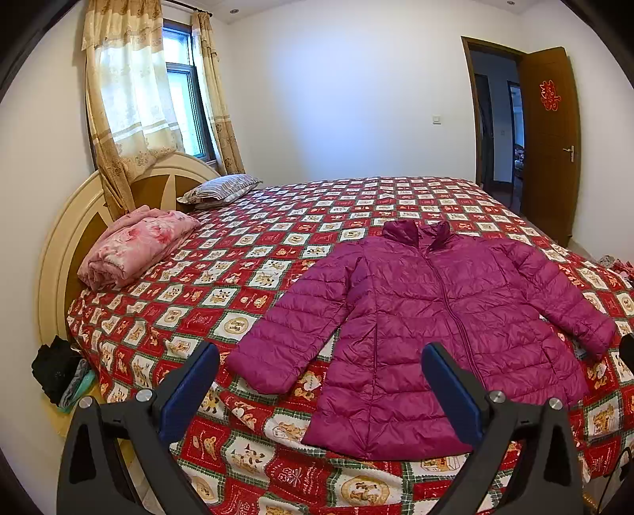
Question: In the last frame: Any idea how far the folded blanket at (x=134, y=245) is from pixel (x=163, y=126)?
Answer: The distance from the folded blanket at (x=134, y=245) to pixel (x=163, y=126) is 1.034 m.

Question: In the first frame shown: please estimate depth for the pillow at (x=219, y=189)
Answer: The camera sees the pillow at (x=219, y=189) at a depth of 1.433 m.

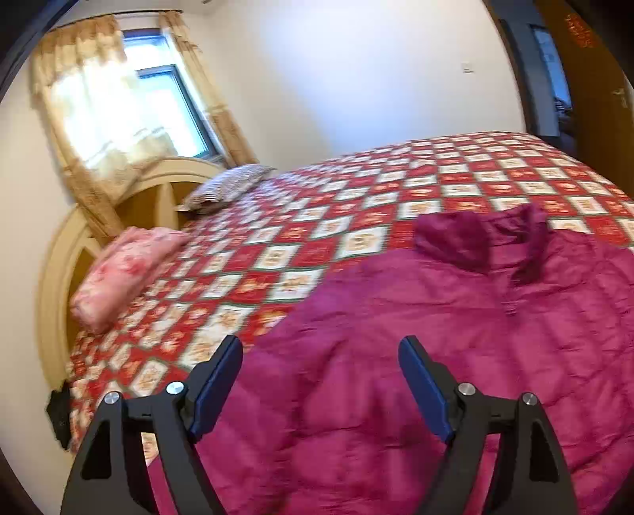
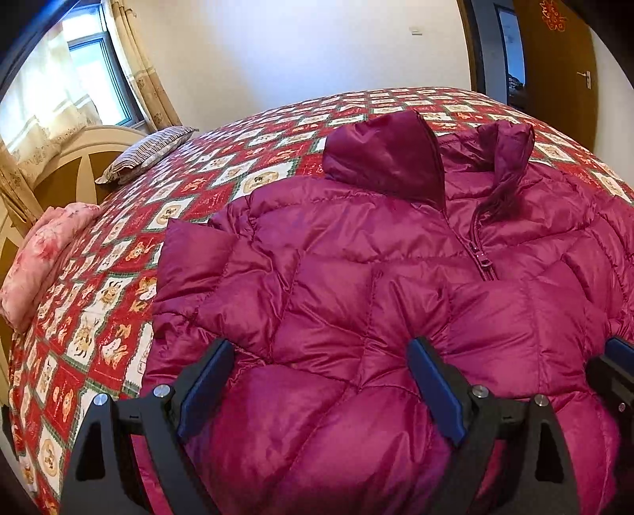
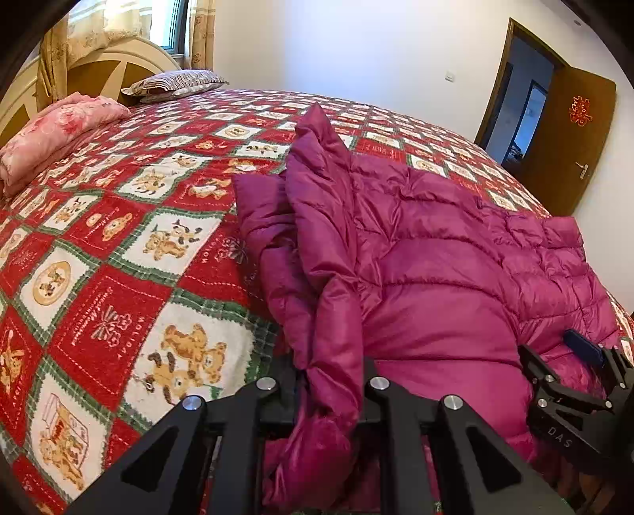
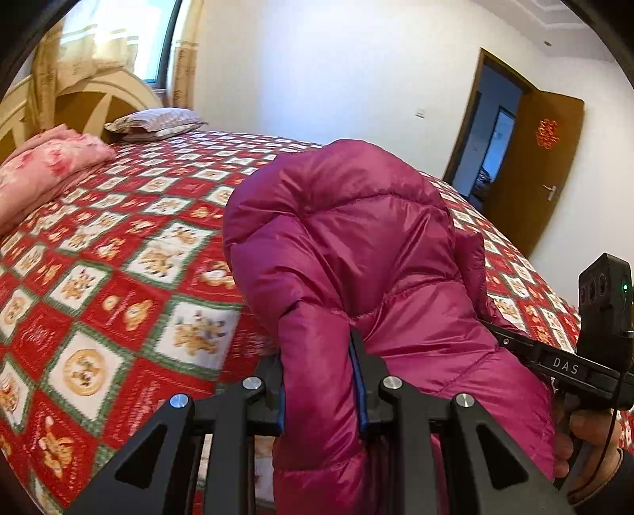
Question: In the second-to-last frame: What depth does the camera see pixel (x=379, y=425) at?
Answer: As far as I can tell, pixel (x=379, y=425) is 0.066 m from the camera.

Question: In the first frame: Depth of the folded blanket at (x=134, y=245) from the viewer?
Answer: The folded blanket at (x=134, y=245) appears at a camera distance of 0.730 m.

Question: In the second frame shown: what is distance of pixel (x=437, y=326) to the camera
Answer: As far as I can tell, pixel (x=437, y=326) is 0.195 m from the camera.

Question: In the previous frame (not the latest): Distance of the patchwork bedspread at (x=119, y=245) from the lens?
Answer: The patchwork bedspread at (x=119, y=245) has a depth from the camera of 0.163 m.

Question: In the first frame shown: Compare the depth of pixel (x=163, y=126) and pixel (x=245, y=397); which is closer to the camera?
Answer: Looking at pixel (x=163, y=126) and pixel (x=245, y=397), the camera sits closer to pixel (x=245, y=397).

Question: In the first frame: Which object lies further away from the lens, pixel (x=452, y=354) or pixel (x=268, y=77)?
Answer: Comparing pixel (x=452, y=354) with pixel (x=268, y=77), the object at greater depth is pixel (x=268, y=77).

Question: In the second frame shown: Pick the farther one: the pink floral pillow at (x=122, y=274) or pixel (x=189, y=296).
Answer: For the pink floral pillow at (x=122, y=274) versus pixel (x=189, y=296), the deeper object is the pink floral pillow at (x=122, y=274).

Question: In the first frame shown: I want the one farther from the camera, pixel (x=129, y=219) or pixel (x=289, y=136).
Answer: Depth comparison of pixel (x=129, y=219) and pixel (x=289, y=136): the farther is pixel (x=289, y=136).

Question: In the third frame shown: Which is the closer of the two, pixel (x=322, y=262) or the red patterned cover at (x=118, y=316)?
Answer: When pixel (x=322, y=262) and the red patterned cover at (x=118, y=316) are compared by distance to the camera, the closer is pixel (x=322, y=262).

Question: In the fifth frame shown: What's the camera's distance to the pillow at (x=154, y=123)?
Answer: The pillow at (x=154, y=123) lies at roughly 0.833 m from the camera.

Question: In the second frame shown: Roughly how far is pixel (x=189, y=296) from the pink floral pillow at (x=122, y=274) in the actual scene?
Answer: Straight-line distance, pixel (x=189, y=296) to the pink floral pillow at (x=122, y=274): 0.388 m.

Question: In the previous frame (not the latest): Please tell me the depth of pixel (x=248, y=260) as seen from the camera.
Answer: Measured from the camera, pixel (x=248, y=260) is 0.177 m away.

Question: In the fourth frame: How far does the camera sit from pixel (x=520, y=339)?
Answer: The camera is separated from pixel (x=520, y=339) by 0.135 m.

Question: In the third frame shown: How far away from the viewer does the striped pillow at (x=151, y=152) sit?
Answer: The striped pillow at (x=151, y=152) lies at roughly 0.917 m from the camera.

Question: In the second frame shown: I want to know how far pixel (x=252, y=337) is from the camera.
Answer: Along the camera's viewing axis, pixel (x=252, y=337) is 0.332 m out.

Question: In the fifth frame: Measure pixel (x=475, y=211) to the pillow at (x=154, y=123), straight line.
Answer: Straight-line distance, pixel (x=475, y=211) to the pillow at (x=154, y=123): 1.574 m.

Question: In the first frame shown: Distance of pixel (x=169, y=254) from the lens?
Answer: Measured from the camera, pixel (x=169, y=254) is 0.900 m away.

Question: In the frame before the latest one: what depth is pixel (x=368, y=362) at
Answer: From the lens, pixel (x=368, y=362) is about 0.093 m away.

